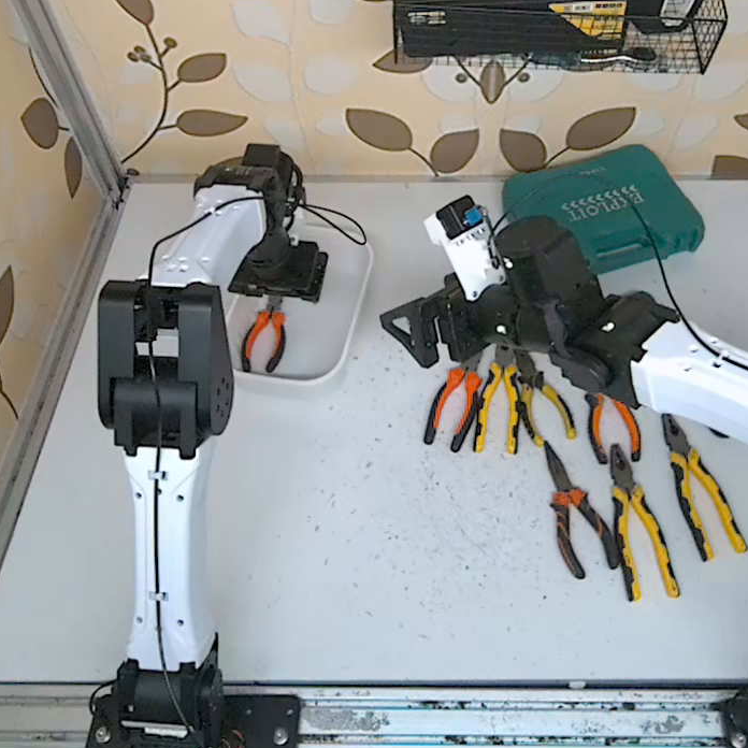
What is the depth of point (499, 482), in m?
0.923
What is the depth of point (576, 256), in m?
0.652
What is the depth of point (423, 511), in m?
0.903
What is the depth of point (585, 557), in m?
0.872
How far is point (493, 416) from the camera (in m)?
0.984
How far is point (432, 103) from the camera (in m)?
1.151
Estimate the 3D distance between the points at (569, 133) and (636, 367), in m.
0.663
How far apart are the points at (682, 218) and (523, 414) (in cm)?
37.9
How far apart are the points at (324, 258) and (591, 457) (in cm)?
40.7
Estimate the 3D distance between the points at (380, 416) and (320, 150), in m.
0.457
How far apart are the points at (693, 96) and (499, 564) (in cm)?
70.5
